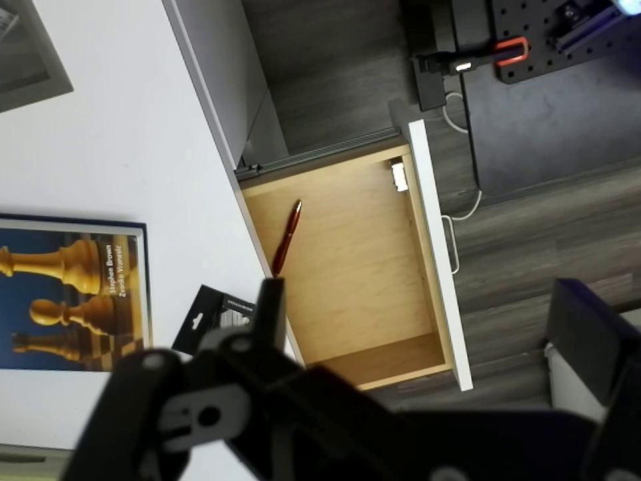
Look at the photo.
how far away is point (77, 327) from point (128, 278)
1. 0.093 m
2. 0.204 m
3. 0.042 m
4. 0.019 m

1

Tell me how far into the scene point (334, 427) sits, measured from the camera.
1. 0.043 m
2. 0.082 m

2

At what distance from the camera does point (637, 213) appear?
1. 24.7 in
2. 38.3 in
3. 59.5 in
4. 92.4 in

3

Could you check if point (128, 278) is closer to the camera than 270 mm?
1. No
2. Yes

1

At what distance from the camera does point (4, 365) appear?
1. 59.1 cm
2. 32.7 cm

1

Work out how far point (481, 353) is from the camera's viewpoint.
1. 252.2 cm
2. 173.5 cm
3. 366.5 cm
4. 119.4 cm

2

